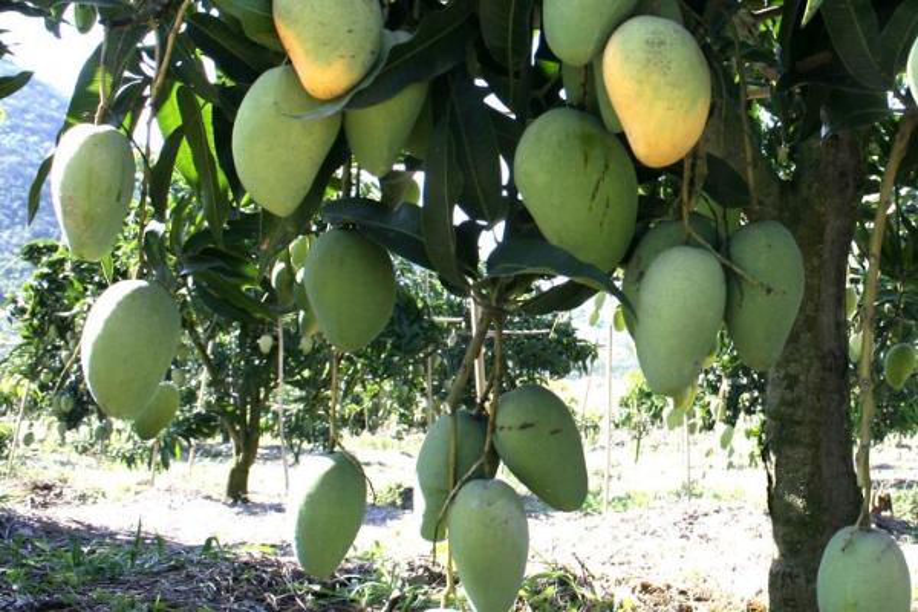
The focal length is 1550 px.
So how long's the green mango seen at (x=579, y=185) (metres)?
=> 0.13
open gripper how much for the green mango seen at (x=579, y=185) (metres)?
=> 0.08
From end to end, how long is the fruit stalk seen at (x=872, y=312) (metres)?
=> 0.34
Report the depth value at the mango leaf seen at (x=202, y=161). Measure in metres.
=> 1.48
